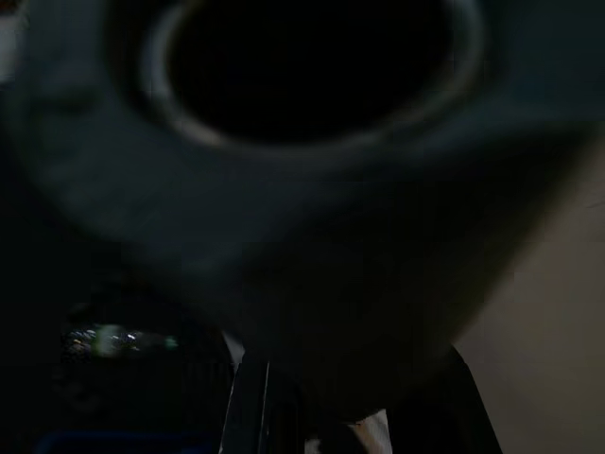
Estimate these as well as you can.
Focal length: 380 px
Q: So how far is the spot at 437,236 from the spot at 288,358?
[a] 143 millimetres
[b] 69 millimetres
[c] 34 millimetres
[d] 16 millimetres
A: [c] 34 millimetres
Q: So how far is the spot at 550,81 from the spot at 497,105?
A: 12 millimetres
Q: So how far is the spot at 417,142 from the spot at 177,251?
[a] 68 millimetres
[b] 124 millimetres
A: [a] 68 millimetres
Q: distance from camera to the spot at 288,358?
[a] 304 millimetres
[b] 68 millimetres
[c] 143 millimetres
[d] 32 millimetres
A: [b] 68 millimetres
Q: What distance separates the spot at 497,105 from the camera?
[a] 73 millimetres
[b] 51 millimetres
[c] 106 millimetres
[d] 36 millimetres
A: [a] 73 millimetres
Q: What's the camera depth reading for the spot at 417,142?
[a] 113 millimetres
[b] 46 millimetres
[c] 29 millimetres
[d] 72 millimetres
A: [d] 72 millimetres
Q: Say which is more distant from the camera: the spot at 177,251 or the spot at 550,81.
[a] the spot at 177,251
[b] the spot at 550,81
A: [a] the spot at 177,251
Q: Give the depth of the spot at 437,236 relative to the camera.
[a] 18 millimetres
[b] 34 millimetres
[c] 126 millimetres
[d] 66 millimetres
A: [d] 66 millimetres
